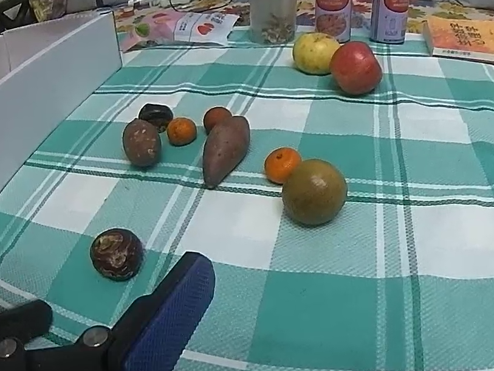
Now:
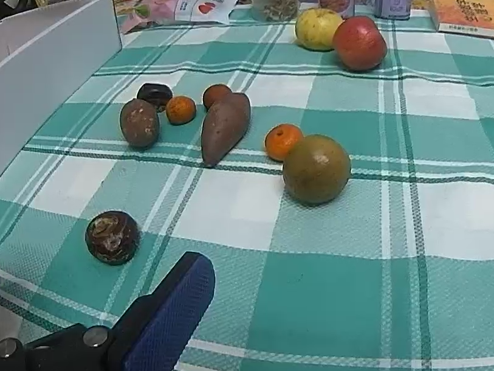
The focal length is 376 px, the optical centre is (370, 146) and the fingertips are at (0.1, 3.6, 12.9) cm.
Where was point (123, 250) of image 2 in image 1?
[128, 267]
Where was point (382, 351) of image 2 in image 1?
[377, 364]
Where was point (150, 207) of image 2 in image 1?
[153, 226]
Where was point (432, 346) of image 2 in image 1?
[425, 359]
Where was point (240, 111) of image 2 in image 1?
[241, 134]
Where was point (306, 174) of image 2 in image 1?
[305, 196]
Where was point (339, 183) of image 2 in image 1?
[336, 205]
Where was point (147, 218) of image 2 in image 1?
[150, 236]
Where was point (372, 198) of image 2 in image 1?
[367, 220]
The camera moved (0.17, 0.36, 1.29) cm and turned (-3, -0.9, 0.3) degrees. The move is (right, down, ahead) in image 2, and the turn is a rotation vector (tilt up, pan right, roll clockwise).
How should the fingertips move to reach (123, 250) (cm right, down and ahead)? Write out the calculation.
Match in image 1: (128, 267)
Lens distortion: significant, but it mostly cancels in the depth
Without the rotation = (128, 267) rotated by (3, 0.9, -0.3) degrees = (140, 246)
Shift in x = 140 − 123 = 17 px
Pixels from centre = 140 − 370 = -230 px
Depth = (focal length × move right − pixels from centre × move ahead) / shift = (376 × 0.17 − (-230) × 1.29) / 17 = (63.92 − (-296.7)) / 17 = 360.62 / 17 = 21.2 cm
Right of the camera ≈ -17.1 cm
Down from the camera ≈ 7.2 cm
From the fingertips = (right, down, depth) − fingertips = (-17.1, 7.2, 21.2) − (0.1, 3.6, 12.9) = (-17.2, 3.6, 8.3) cm
Between the fingers? no
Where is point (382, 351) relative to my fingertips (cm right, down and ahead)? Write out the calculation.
Match in image 1: (377, 364)
Lens distortion: too large to triangulate
Depth by eye ≈ 18.3 cm
Right of the camera ≈ 0.7 cm
Down from the camera ≈ 11.2 cm
From the fingertips = (right, down, depth) − fingertips = (0.7, 11.2, 18.3) − (0.1, 3.6, 12.9) = (0.6, 7.6, 5.4) cm
Between the fingers? no
